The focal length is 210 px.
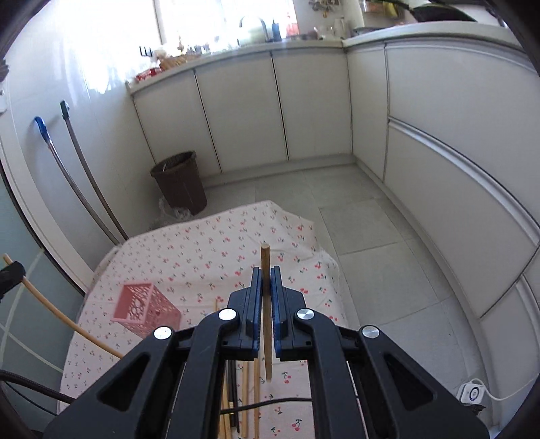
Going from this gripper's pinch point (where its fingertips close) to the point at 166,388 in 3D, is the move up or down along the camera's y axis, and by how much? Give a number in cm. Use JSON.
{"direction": "down", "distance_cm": 1.7}

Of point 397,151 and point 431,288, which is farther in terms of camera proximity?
point 397,151

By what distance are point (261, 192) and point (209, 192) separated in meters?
0.34

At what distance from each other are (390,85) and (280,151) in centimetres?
72.6

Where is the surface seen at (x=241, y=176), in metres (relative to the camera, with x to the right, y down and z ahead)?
(-0.156, -0.289, 1.255)

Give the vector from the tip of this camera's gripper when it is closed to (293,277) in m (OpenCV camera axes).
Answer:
(0.049, 0.064, 0.246)

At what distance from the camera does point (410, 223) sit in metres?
0.75

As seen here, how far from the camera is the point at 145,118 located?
3.111ft

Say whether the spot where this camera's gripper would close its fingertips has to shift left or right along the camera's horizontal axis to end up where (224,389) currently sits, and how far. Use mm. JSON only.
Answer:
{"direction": "left", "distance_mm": 62}

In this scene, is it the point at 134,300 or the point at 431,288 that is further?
the point at 431,288

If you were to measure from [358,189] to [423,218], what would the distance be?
44.9 centimetres

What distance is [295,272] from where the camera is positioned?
0.39m

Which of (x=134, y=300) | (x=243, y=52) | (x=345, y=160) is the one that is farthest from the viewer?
(x=345, y=160)

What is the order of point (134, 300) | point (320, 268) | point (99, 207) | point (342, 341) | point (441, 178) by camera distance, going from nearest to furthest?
point (342, 341)
point (134, 300)
point (320, 268)
point (441, 178)
point (99, 207)

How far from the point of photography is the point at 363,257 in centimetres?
68.7

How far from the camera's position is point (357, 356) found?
6.1cm

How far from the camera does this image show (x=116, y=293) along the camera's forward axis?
15.70 inches

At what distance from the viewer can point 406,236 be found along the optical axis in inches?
27.94

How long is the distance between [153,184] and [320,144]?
102.3 cm

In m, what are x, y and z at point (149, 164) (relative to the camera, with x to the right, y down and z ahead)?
(-0.701, -0.348, 1.064)

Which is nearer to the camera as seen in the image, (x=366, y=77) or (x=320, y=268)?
(x=320, y=268)

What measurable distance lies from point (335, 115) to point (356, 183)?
16.04 inches

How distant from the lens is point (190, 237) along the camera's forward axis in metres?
0.51

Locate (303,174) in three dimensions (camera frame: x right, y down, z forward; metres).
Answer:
(0.225, -0.297, 1.225)

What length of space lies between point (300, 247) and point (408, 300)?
0.43 metres

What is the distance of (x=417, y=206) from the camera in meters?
0.63

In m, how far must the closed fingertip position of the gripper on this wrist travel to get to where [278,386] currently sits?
0.22
